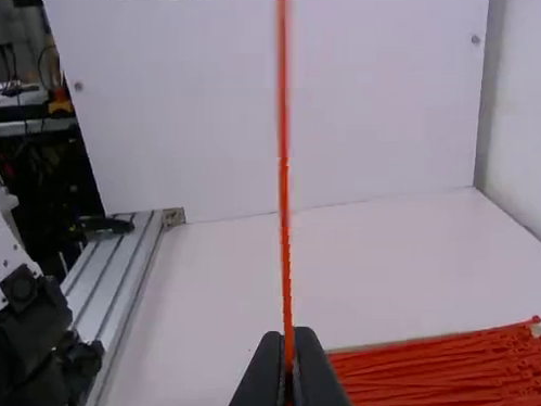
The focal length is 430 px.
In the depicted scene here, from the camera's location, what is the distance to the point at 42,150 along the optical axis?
69.43 inches

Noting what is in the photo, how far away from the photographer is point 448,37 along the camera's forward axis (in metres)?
0.764

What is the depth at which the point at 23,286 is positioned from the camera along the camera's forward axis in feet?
1.203

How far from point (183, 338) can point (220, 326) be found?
5.1cm

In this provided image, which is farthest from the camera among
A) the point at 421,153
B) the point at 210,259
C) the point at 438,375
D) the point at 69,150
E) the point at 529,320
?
the point at 69,150

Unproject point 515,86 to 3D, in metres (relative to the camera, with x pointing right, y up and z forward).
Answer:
(0.442, 0.210, 0.743)

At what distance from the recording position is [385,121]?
2.692ft

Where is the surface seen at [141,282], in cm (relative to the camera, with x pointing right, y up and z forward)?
(-20.5, -12.7, 68.5)

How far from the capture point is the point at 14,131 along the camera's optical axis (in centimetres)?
159.8

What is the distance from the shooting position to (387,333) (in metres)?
0.543

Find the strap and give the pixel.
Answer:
(282, 149)

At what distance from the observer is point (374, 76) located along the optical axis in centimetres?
78.4

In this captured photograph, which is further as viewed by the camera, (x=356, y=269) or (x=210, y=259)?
(x=210, y=259)

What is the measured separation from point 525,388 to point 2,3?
1876 mm

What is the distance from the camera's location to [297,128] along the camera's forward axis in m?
0.815

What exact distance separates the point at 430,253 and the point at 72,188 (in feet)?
4.755

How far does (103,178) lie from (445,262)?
64.1 cm

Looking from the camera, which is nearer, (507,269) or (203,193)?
(507,269)
